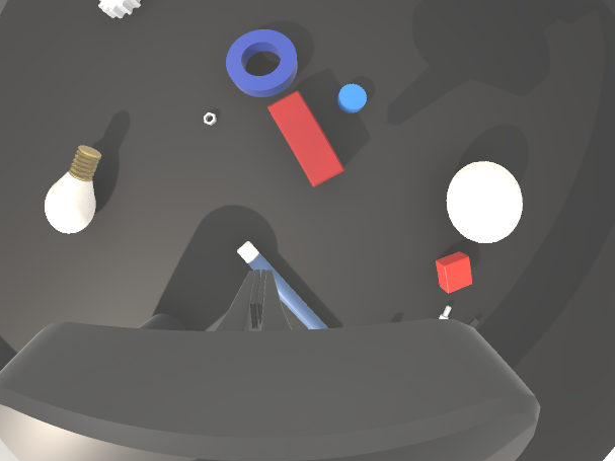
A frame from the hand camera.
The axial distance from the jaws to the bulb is 9.1cm.
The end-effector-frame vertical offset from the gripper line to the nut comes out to 9.1cm up.
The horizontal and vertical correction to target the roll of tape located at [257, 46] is 0.8cm to the left and 15.3cm up.
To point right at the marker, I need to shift 1.2cm to the right and 5.2cm down.
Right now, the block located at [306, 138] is 11.3cm from the gripper tips.
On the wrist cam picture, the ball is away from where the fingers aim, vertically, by 3.4cm up.
